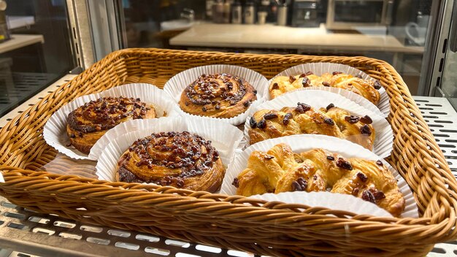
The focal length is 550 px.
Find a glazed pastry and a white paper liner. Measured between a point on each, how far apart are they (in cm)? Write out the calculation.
Glazed pastry: at (320, 177), depth ≈ 40.2 cm
White paper liner: at (312, 144), depth ≈ 44.1 cm
Offset in the image plane ≈ 2.2 cm
Depth offset = 44.1 - 40.2 = 3.9 cm
Distance = √(offset in the image plane² + depth offset²) = √(2.2² + 3.9²) = 4.5 cm
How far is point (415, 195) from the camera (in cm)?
39.8
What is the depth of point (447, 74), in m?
0.577
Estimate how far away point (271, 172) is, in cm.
41.1
